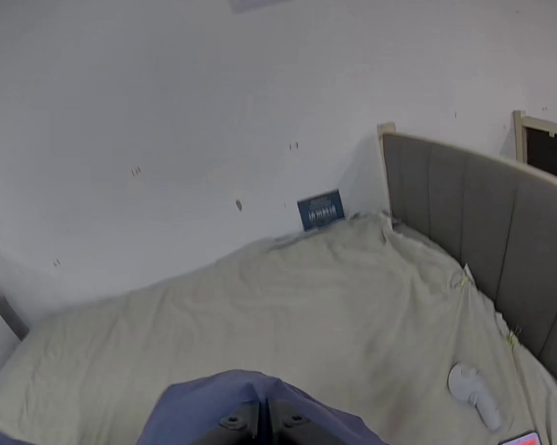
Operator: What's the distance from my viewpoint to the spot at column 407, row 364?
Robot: 16.7 inches
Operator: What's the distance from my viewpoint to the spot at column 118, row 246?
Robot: 43.4 inches
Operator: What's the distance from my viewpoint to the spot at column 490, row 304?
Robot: 17.3 inches
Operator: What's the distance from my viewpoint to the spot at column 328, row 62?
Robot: 36.7 inches
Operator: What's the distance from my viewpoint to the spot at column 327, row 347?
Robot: 20.6 inches
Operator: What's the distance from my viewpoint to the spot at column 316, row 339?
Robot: 21.7 inches
